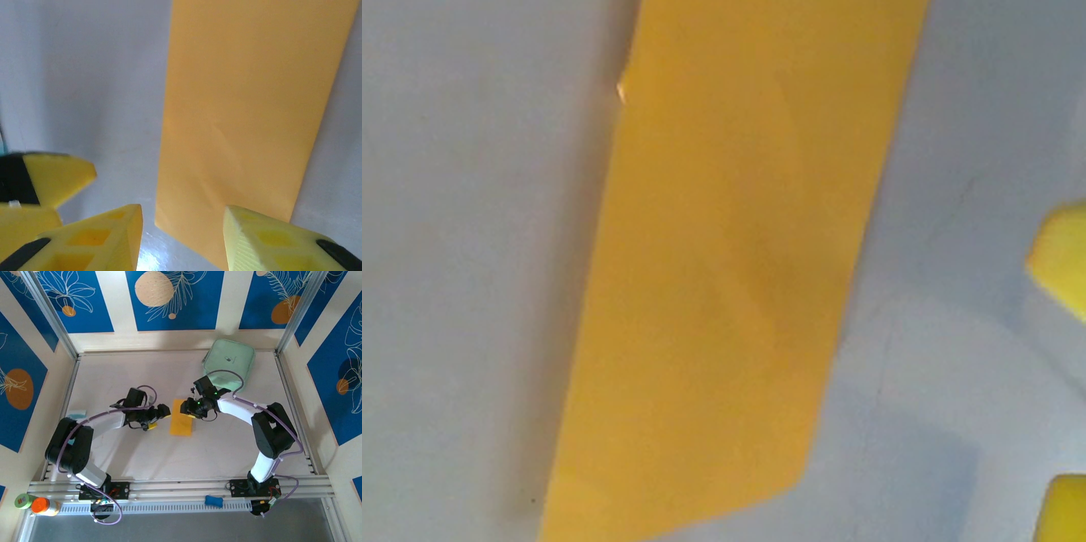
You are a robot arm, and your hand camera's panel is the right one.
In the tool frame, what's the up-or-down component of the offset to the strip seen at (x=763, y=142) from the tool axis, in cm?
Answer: Up 0.8cm
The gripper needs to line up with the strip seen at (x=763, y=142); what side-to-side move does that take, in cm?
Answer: Right 2.5cm
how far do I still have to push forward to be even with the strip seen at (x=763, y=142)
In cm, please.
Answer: 10.6cm
